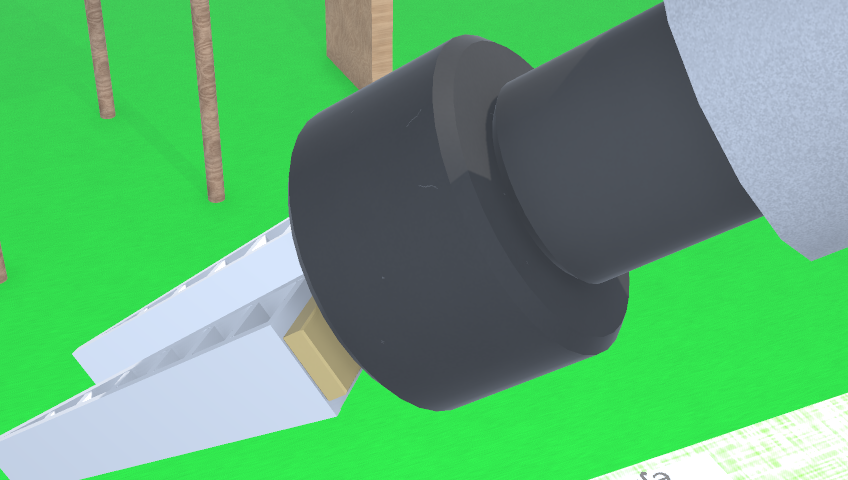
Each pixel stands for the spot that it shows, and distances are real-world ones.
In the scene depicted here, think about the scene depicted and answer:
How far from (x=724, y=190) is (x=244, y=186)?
189.0 centimetres

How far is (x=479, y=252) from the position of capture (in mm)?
262

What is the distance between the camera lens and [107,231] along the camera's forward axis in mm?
1985

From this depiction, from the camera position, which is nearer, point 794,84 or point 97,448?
point 794,84

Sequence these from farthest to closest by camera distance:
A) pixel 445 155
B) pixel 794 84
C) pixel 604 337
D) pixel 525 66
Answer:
pixel 525 66, pixel 604 337, pixel 445 155, pixel 794 84

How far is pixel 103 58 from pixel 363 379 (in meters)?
0.907

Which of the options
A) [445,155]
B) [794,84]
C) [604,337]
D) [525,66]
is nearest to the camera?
[794,84]

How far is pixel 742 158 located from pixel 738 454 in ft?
1.319

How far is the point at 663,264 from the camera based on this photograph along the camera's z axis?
1930 mm

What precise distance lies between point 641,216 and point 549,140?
0.025 m

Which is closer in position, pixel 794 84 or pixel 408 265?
pixel 794 84

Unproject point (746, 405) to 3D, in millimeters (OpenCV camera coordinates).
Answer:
(426, 218, 1651)

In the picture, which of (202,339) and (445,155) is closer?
(445,155)

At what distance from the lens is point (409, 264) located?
0.883 ft

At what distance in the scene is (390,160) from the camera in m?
0.271

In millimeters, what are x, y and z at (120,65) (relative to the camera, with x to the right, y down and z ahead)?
(-607, -349, 2503)

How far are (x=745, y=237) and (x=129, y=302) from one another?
3.163 feet

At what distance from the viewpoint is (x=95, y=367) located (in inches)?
15.63

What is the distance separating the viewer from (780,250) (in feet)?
6.458

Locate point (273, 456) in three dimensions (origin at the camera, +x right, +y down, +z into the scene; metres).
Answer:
(-0.187, 0.269, 1.555)

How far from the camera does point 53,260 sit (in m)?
1.913

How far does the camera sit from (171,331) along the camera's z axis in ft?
1.249

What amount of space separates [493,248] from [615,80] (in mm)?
43
